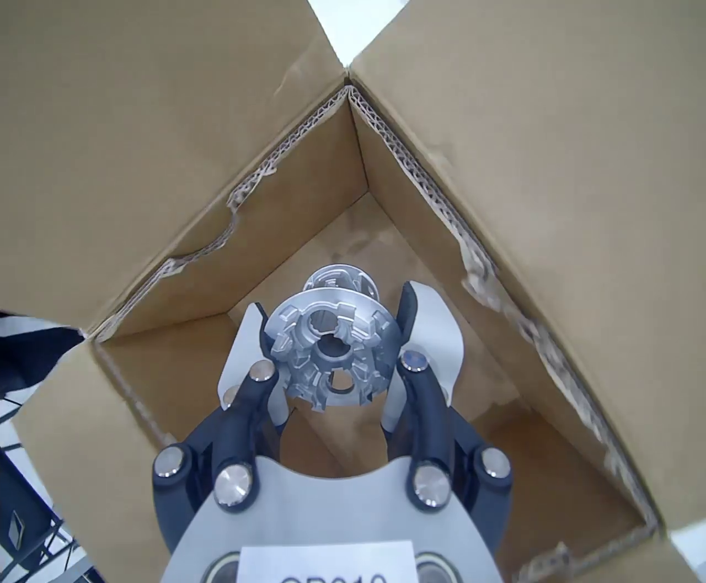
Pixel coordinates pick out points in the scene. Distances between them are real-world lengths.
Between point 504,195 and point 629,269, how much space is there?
0.200 feet

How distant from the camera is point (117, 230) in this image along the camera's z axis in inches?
5.79

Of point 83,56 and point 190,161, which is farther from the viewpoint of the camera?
point 190,161

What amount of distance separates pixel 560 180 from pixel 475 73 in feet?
0.195

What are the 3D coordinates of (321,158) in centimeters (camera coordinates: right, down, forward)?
(-1.5, -8.3, 16.9)

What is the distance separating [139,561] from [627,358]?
1.067 ft

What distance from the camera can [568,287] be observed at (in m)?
0.114

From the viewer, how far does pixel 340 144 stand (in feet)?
0.550

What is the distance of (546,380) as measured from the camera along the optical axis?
0.522ft

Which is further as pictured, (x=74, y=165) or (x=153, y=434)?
(x=153, y=434)

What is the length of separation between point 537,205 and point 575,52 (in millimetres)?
63

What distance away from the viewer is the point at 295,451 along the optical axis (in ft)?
0.883

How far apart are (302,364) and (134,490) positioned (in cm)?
17.1

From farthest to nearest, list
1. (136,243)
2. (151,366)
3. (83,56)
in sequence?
(151,366) → (136,243) → (83,56)

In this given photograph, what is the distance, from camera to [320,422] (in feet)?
1.014

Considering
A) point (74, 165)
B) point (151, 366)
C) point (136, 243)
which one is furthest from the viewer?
point (151, 366)

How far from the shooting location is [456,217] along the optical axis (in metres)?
0.130

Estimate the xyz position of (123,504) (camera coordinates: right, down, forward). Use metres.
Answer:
(-0.153, 0.149, 0.171)

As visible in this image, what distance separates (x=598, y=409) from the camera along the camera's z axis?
0.122 m

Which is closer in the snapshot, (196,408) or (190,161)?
(190,161)

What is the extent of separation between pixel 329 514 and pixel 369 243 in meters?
0.248

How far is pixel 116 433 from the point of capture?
17.0cm

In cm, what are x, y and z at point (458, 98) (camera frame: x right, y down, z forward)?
(5.1, -8.5, 11.4)
